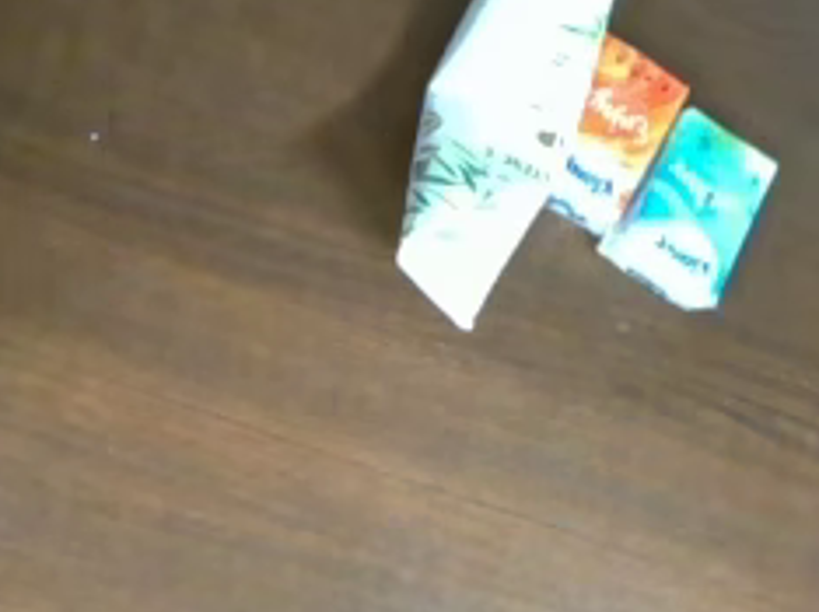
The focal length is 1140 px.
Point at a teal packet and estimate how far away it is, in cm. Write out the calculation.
Location: (677, 239)
Edge pixels: (652, 286), (742, 140)
Size in the image = √((742 − 652)² + (286 − 140)²) = 172 px
Real size ≈ 7.7 cm
Depth = focal length × real size ÷ size in the image = 1140 × 7.7 ÷ 172 = 51.0 cm
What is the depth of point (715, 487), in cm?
50.9
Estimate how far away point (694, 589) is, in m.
0.50
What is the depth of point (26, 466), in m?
0.45
